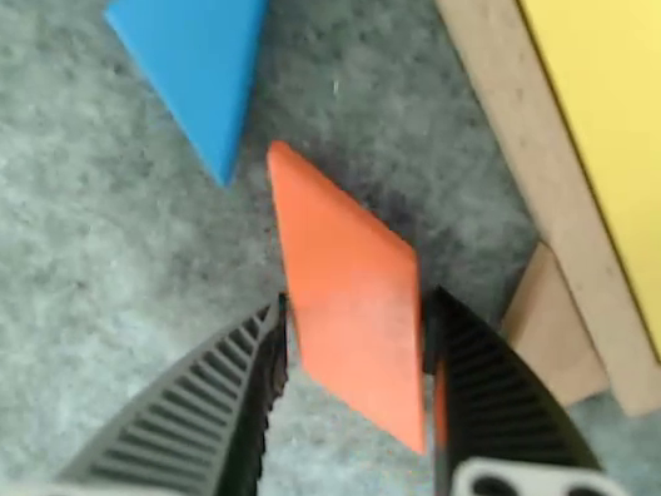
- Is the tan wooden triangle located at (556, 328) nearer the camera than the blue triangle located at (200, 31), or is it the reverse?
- the blue triangle
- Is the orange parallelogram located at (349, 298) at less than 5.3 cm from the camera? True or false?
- false
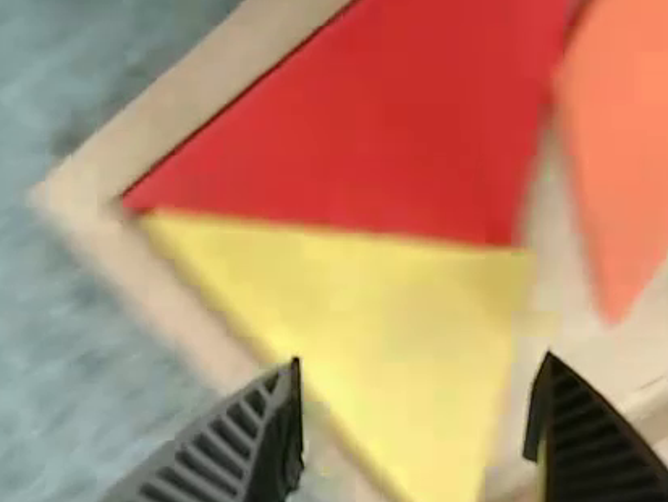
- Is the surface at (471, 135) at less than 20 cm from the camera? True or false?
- true
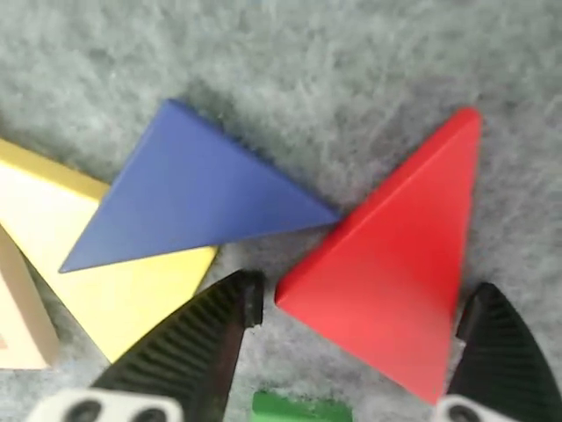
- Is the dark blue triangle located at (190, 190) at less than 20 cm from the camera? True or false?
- true
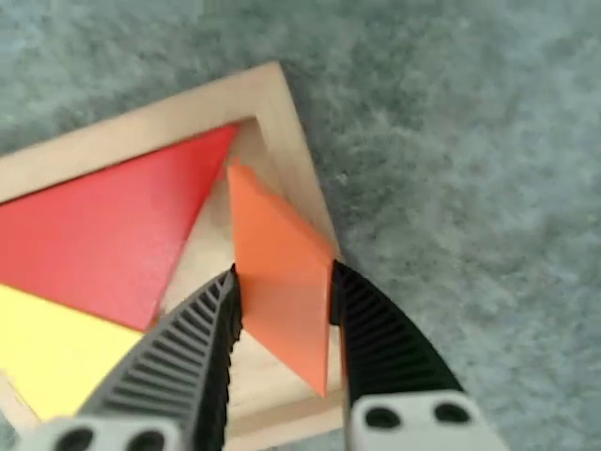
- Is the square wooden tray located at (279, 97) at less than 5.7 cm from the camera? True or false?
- false
